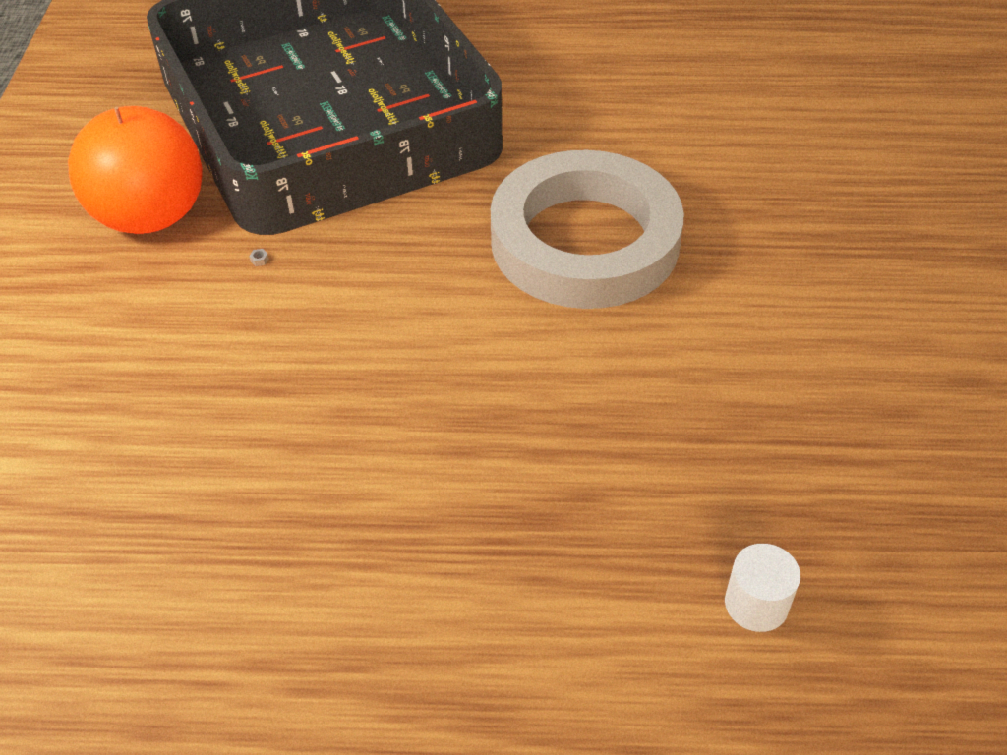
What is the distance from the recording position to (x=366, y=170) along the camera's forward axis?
70.9 centimetres

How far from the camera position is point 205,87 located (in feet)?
2.647

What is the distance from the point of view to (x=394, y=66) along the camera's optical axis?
0.821 m

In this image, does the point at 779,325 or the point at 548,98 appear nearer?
the point at 779,325

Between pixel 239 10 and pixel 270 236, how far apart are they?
0.695 feet

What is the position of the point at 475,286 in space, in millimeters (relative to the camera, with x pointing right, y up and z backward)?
(-17, 54, -681)

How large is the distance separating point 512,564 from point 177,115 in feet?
1.395

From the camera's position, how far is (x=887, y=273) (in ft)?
2.247

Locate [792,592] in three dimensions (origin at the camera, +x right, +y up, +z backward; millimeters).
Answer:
(129, -96, -513)

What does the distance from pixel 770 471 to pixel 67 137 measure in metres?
0.516

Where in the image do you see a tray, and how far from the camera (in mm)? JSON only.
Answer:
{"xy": [323, 97], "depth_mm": 798}

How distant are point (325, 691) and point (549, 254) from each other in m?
0.280

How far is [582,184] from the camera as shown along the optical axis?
0.721 m

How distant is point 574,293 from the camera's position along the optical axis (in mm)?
660

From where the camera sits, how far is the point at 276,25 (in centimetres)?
84.3

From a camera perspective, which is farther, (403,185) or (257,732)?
(403,185)

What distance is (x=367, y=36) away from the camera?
0.846m

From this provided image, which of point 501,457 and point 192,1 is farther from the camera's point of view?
point 192,1

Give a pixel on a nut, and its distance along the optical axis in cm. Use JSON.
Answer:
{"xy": [258, 255], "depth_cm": 69.8}
